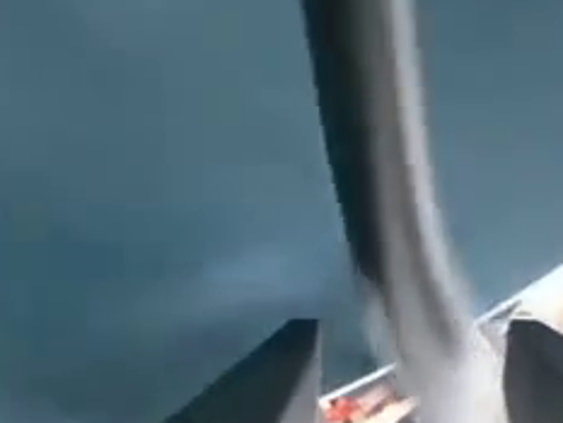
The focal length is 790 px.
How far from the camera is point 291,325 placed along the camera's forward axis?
100mm

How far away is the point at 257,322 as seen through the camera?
0.342 ft

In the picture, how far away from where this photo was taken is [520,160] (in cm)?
11.6

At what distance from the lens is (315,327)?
0.10 metres

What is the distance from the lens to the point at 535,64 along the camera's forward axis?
0.12m
